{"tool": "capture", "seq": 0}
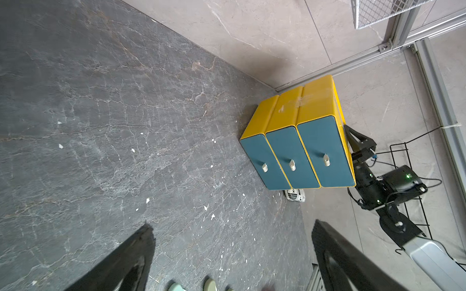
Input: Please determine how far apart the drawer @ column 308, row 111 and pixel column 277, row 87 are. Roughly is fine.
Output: 17 inches
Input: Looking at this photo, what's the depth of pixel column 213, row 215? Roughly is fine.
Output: 13 inches
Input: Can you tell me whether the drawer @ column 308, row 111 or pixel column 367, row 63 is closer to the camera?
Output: The drawer @ column 308, row 111
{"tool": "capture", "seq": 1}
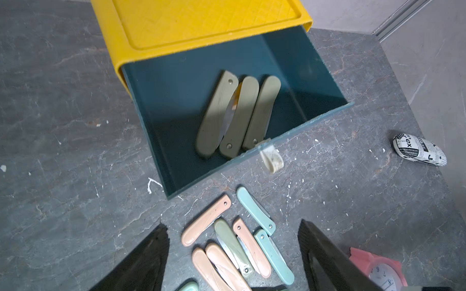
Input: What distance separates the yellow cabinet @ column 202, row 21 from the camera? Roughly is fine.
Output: 5 inches
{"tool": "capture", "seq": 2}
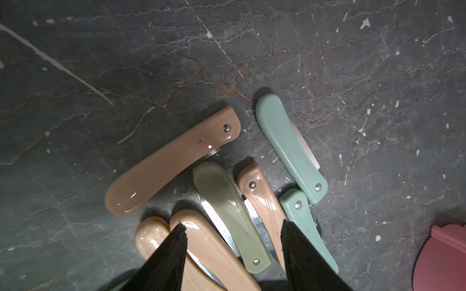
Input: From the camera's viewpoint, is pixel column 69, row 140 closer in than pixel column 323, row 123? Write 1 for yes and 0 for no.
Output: 1
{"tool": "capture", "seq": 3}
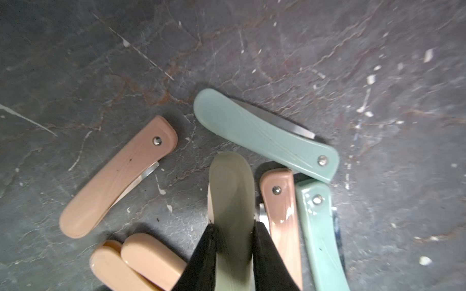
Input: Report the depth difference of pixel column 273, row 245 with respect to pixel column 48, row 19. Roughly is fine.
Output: -1 inch
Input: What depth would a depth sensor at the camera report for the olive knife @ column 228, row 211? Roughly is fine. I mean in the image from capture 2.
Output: 5 inches
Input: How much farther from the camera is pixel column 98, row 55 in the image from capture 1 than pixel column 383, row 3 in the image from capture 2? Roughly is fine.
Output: 7 inches
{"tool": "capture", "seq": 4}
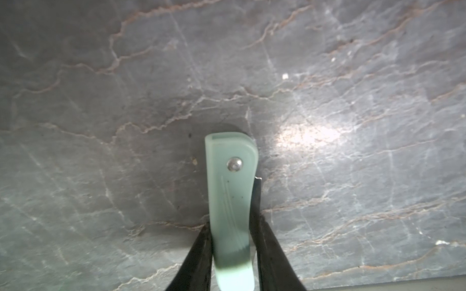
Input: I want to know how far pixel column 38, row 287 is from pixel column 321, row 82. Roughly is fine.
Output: 8 inches
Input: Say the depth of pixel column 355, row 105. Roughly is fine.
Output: 3 inches
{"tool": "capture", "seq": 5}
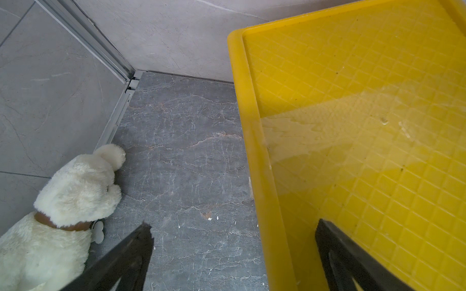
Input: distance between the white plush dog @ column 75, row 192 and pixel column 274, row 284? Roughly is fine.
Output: 12 inches
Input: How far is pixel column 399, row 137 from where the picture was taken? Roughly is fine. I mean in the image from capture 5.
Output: 4 inches
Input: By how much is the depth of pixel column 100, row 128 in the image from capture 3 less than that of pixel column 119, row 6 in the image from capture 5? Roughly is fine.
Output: 7 inches
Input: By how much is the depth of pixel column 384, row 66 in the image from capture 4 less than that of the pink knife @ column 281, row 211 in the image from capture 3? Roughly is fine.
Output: 2 inches
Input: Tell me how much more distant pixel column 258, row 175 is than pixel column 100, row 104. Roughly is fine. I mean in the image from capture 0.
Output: 11 inches
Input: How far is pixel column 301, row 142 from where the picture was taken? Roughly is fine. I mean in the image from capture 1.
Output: 15 inches
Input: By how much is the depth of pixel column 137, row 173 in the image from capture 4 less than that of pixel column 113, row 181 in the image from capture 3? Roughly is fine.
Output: 1 inch
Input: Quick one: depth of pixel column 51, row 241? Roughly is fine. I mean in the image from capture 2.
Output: 4 inches
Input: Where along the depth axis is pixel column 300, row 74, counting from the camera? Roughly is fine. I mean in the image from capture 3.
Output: 4 inches
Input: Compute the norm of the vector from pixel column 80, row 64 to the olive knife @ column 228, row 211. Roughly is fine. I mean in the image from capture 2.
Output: 5 inches
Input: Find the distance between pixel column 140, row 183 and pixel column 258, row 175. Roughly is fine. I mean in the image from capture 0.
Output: 13 inches
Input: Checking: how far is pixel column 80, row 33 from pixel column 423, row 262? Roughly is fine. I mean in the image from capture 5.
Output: 22 inches
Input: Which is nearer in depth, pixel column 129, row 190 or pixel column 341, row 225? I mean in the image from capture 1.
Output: Pixel column 129, row 190
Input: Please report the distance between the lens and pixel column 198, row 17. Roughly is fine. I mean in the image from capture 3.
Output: 4 inches
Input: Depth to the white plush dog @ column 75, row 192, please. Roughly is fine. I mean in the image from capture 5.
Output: 10 inches
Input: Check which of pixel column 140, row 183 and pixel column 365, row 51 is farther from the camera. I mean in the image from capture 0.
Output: Pixel column 365, row 51
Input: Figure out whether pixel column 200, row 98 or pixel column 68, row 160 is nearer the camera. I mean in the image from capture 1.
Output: Pixel column 200, row 98
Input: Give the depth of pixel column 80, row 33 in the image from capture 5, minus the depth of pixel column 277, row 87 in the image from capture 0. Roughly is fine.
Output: -16 inches
